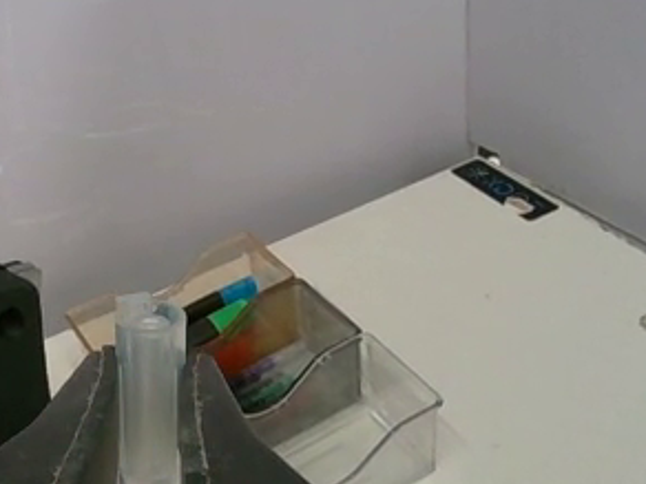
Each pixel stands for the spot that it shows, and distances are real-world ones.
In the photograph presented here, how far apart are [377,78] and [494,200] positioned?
15.3cm

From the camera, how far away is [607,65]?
28.75 inches

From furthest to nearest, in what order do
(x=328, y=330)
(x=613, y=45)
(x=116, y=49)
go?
(x=613, y=45), (x=116, y=49), (x=328, y=330)

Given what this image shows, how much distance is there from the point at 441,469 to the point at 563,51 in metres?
0.379

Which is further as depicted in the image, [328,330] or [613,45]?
[613,45]

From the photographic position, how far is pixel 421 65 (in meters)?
0.842

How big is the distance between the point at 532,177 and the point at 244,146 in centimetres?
27.6

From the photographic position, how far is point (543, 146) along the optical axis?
826 millimetres

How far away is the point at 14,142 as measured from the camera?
663 millimetres

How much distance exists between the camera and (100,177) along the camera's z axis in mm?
718

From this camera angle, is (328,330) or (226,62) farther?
(226,62)

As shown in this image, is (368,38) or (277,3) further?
(368,38)

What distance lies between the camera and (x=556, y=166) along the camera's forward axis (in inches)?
32.38

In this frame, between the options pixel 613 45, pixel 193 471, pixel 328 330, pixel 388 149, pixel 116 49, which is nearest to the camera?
pixel 193 471

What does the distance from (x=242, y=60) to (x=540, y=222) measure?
11.41 inches

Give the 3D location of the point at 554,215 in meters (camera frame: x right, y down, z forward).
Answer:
(0.196, -0.022, 0.786)

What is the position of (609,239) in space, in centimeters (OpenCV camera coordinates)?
(23.0, -0.1, 75.0)

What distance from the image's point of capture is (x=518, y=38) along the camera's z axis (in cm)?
79.9

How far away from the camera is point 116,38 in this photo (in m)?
0.669

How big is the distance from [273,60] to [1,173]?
25.1 centimetres

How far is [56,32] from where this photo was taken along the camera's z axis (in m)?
0.641

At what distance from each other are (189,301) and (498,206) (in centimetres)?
29.4

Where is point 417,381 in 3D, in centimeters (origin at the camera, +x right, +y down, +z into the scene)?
(5.7, 8.6, 54.8)
